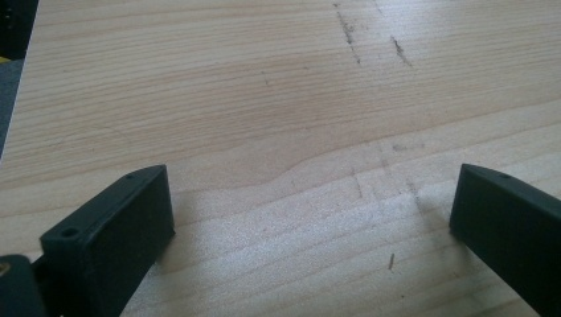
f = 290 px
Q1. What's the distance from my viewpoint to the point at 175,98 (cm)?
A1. ~12.2 centimetres

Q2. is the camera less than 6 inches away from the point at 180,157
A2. Yes

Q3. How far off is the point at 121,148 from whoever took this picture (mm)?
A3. ~112 millimetres

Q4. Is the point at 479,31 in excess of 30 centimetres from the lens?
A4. No

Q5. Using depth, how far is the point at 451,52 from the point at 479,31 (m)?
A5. ~0.022 metres

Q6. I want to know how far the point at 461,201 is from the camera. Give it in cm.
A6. ~8.3 centimetres

